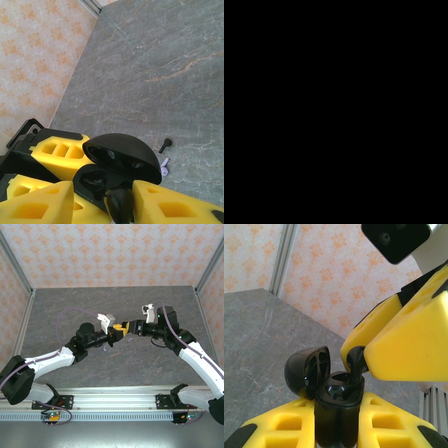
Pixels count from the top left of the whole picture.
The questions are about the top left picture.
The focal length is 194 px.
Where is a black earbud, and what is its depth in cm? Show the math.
Pixel: (119, 204)
Endpoints: (106, 207), (133, 207)
Size in the image = 133 - 106 = 27 px
Real size ~ 1.2 cm
Distance from the camera = focal length * real size / size in the image = 194 * 1.2 / 27 = 8.6 cm
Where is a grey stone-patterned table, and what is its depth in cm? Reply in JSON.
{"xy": [199, 74], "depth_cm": 37.2}
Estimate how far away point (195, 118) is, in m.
0.346
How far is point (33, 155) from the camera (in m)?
0.137
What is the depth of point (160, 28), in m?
0.492
